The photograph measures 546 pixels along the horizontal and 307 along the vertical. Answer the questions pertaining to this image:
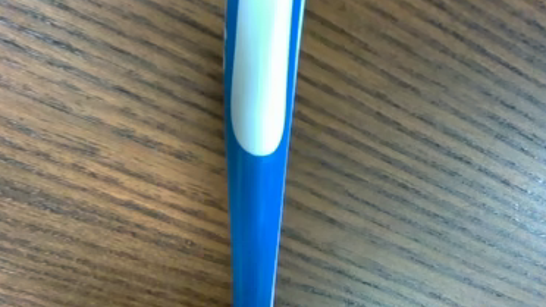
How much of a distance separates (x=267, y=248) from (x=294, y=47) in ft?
0.109

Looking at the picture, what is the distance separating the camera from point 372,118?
7.9cm

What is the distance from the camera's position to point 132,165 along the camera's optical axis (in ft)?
0.252

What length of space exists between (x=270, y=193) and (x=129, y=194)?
24mm

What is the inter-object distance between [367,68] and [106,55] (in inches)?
1.56

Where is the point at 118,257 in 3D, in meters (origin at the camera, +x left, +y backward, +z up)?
(0.028, -0.082, -0.018)

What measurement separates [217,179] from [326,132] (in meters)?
0.019

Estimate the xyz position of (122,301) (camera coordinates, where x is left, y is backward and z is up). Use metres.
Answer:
(0.028, -0.086, -0.028)

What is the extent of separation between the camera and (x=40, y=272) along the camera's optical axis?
8.1cm

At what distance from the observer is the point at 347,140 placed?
8.0 cm

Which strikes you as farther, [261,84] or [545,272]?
[545,272]

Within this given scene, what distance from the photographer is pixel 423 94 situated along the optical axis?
7.9 cm

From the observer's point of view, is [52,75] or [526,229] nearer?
[52,75]

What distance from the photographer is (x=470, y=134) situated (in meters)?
0.083

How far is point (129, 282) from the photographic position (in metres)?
0.084

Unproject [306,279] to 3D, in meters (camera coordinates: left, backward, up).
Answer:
(-0.006, -0.089, -0.024)

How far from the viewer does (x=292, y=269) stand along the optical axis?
3.46 inches

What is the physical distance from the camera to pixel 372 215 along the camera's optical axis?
86 millimetres

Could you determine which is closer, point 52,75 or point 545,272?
point 52,75
